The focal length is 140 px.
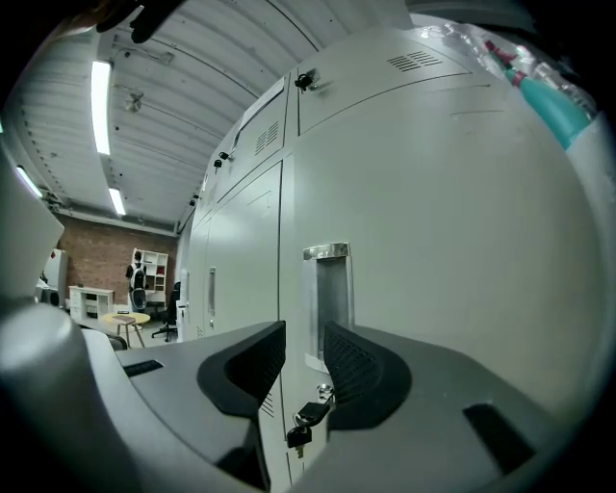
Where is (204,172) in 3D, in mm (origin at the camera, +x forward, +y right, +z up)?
(2015, -1680, 1307)

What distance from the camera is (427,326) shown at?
7.3cm

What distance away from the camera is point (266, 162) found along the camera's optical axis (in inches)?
8.95

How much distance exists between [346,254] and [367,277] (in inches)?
0.97

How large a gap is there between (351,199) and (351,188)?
0.012 m

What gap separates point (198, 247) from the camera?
0.410 metres

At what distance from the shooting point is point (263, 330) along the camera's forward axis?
0.088m

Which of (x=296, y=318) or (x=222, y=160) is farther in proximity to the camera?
(x=222, y=160)

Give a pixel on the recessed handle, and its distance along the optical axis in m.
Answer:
(331, 298), 0.127 m

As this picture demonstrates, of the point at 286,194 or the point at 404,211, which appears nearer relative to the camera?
the point at 404,211

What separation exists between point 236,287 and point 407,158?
0.879ft

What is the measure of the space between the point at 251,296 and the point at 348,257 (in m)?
0.144

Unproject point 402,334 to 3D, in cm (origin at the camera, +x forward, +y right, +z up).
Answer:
(8.2, 6.8, -5.8)

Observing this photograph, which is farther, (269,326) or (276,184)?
(276,184)

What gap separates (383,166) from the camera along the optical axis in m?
0.108

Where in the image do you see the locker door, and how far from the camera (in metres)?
[434, 241], 0.079 metres

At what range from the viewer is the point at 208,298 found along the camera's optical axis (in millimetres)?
299

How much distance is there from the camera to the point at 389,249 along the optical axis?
0.098 metres

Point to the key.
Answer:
(306, 420)

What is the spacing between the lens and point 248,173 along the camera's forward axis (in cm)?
26.2
